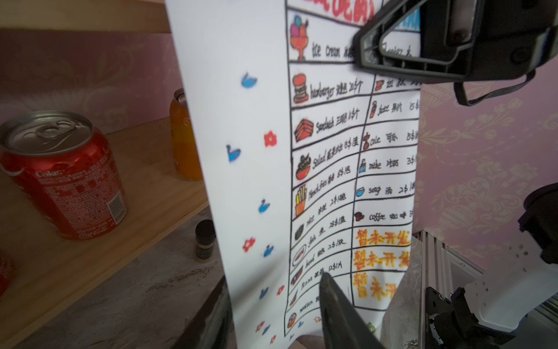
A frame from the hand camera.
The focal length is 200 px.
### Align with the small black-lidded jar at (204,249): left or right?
left

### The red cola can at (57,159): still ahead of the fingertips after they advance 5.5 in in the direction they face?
nope

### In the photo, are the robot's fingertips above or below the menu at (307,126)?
below

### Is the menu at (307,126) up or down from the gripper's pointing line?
up

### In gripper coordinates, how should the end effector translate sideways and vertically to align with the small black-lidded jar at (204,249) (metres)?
0.145 m left, 0.219 m down

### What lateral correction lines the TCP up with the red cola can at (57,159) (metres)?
0.164 m left

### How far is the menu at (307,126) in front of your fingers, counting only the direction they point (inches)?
~1.2 in

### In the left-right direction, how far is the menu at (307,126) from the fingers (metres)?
0.014 m right

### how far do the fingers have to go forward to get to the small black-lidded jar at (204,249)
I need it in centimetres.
~22.2 cm

